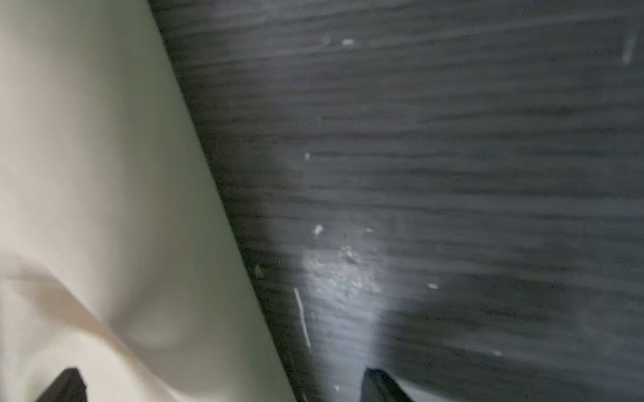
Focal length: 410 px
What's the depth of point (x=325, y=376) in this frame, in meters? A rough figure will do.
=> The estimated depth of point (x=325, y=376) from the camera is 0.12 m.
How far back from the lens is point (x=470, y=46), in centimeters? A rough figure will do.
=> In this image, the depth of point (x=470, y=46) is roughly 8 cm.
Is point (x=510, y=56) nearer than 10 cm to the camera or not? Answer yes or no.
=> Yes
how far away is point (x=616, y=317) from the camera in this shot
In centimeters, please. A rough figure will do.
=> Point (x=616, y=317) lies at roughly 9 cm from the camera.
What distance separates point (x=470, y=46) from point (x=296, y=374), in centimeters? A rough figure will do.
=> Point (x=470, y=46) and point (x=296, y=374) sit about 9 cm from each other.
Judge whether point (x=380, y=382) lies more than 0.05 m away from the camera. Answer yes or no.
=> Yes
